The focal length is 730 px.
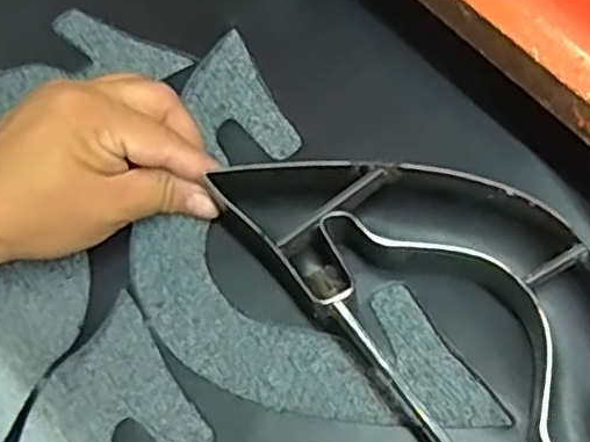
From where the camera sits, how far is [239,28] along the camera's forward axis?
43.4cm

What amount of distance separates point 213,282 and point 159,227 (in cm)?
4.0

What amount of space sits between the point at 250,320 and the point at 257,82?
0.14m

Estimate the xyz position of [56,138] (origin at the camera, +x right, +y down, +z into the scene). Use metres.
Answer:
(-0.102, -0.035, 0.338)

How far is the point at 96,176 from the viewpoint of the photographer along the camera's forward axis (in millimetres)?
348

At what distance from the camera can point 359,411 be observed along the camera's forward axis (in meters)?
0.33

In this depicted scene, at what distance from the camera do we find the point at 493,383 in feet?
1.08

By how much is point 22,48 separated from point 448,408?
30.9 centimetres

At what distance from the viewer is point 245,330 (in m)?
0.35

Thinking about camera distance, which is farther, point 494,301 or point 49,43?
point 49,43

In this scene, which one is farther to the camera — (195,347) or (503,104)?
(503,104)

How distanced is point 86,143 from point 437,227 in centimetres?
16.7

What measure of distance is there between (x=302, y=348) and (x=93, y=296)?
0.11 m

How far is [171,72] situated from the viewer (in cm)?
42.8

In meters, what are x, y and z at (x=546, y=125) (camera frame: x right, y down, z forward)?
(0.148, -0.056, 0.423)

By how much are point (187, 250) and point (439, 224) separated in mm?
127

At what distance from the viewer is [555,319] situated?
1.075 feet

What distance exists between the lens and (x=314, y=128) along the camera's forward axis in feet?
1.32

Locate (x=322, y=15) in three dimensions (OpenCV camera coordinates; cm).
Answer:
(1.7, -11.5, 42.7)

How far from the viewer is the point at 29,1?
17.99 inches

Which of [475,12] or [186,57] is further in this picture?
[186,57]
